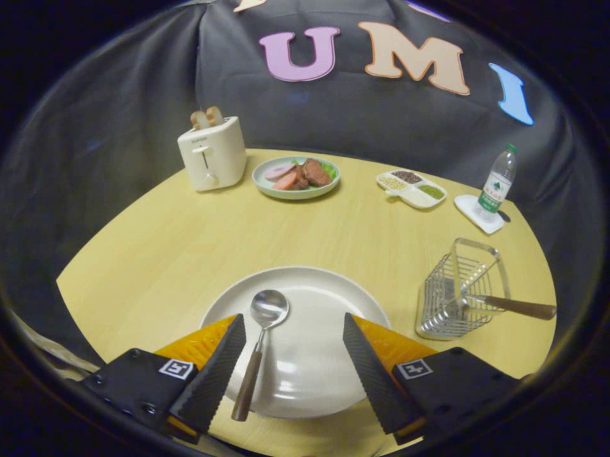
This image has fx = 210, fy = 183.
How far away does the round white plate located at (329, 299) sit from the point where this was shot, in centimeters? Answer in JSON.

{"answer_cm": 24}

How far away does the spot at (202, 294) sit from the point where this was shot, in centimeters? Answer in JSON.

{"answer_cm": 26}

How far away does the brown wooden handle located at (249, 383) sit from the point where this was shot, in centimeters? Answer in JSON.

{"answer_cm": 13}

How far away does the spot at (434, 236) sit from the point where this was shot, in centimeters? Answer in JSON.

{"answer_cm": 33}

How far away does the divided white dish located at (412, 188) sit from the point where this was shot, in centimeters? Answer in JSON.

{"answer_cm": 45}

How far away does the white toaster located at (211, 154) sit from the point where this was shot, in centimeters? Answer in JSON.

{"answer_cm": 40}

